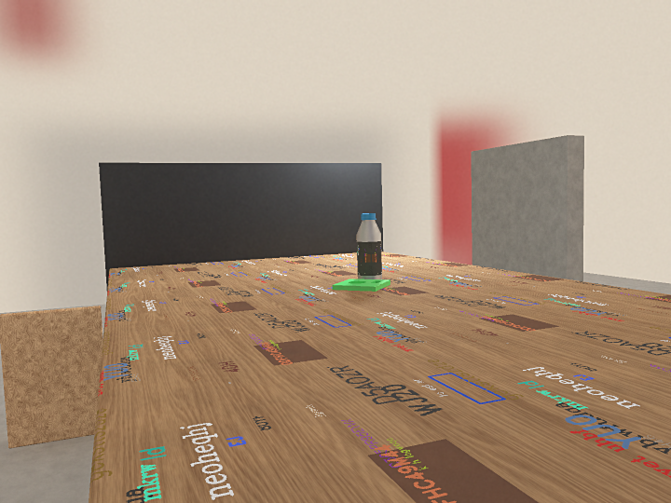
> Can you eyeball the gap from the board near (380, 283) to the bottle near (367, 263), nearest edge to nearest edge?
~0.9 cm
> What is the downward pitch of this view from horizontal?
~5 deg
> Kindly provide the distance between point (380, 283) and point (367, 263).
~8.5 cm
